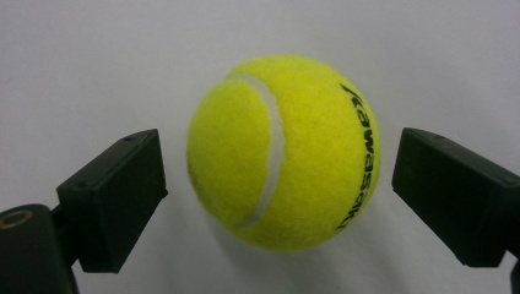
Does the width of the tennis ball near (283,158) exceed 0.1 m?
No.
